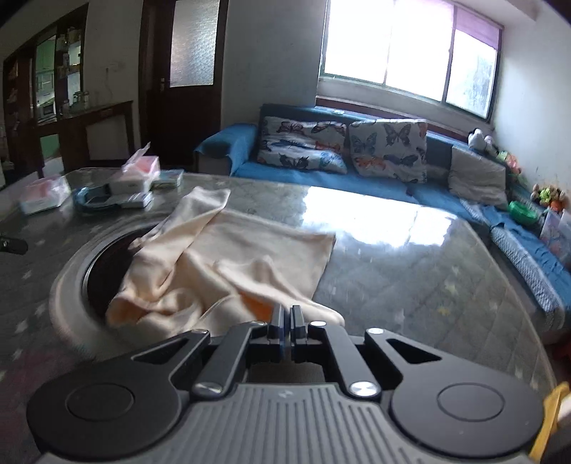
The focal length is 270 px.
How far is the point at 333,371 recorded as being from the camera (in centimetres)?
6.8

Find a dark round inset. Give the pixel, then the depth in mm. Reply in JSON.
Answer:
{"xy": [104, 271], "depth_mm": 320}

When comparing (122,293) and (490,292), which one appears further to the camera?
(490,292)

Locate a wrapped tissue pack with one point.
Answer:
[43, 196]

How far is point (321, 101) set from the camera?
2076mm

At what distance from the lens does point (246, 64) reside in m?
1.75

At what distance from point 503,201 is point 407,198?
39.52 inches

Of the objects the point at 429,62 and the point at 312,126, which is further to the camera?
the point at 429,62

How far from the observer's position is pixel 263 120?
6.094 feet

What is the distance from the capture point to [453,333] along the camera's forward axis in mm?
282

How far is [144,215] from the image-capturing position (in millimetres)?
452

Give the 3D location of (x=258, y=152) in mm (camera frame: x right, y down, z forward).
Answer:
(-204, -666, 1770)

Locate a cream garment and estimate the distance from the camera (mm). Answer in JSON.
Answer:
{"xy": [250, 250], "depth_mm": 393}

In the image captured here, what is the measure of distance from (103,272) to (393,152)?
193.6 centimetres

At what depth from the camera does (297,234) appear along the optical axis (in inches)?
17.29

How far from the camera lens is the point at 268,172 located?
154.5cm

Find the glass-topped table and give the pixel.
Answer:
(410, 278)

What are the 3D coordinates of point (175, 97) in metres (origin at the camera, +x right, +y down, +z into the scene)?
(-1.117, -1.479, 2.133)

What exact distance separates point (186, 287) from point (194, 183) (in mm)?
361

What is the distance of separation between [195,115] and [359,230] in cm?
235.4

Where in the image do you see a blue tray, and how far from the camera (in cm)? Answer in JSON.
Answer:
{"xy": [118, 193], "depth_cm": 48.1}

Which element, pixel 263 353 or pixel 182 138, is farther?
pixel 182 138
